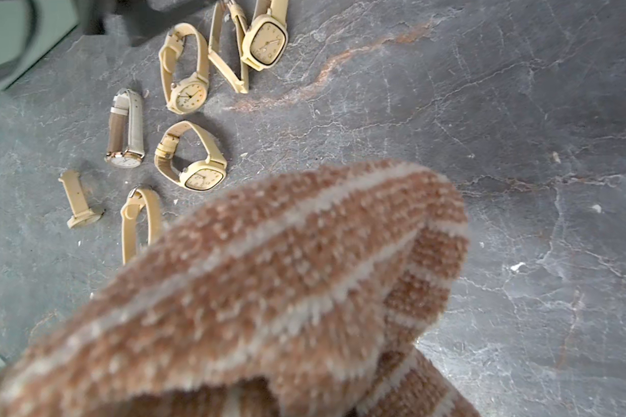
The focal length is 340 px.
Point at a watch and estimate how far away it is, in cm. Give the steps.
Position in the image: (205, 174)
Opposite edges: (177, 184), (208, 132)
Size in the image = √((208 - 177)² + (184 - 132)²) = 61 px
Physical size ≈ 4.9 cm
Depth = focal length · physical size / size in the image = 340 · 4.9 / 61 = 27.3 cm
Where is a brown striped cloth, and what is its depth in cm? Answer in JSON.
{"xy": [330, 274], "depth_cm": 5.8}
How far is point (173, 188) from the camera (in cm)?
33.2
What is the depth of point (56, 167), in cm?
43.7
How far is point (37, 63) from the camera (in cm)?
47.1
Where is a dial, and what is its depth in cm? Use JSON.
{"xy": [269, 41], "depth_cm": 26.8}
